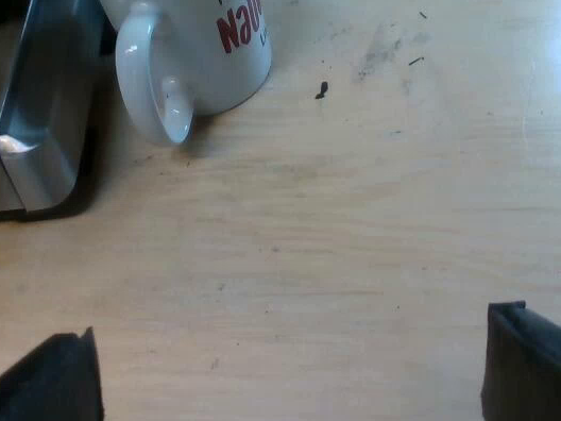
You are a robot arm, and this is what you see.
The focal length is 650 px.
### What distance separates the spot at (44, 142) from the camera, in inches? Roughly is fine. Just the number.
13

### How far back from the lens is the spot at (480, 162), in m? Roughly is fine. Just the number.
0.33

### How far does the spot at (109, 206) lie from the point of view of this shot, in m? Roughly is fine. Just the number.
0.35

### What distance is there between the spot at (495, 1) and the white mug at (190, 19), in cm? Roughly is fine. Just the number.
19

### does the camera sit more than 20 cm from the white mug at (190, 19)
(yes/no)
yes

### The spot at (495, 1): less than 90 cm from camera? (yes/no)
yes

